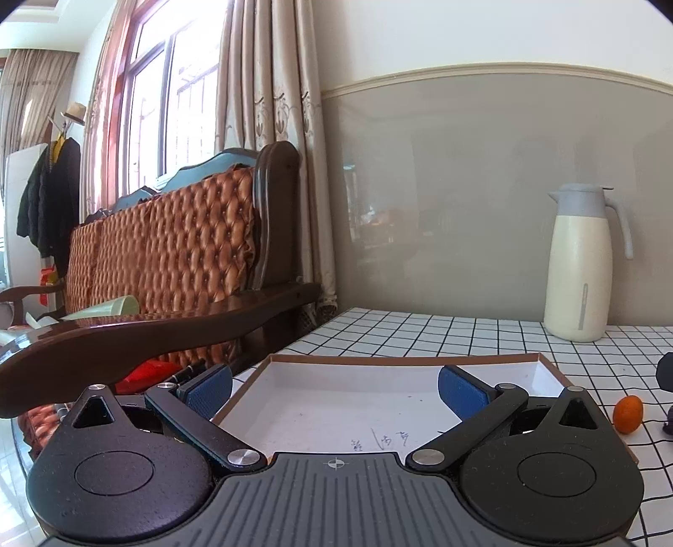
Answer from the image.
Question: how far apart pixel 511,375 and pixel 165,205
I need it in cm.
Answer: It comes to 93.6 centimeters.

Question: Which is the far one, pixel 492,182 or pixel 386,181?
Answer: Pixel 386,181 sits farther back.

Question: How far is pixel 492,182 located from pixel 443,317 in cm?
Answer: Roughly 30.5 centimeters.

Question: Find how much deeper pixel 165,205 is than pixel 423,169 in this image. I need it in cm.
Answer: 17.6 centimeters.

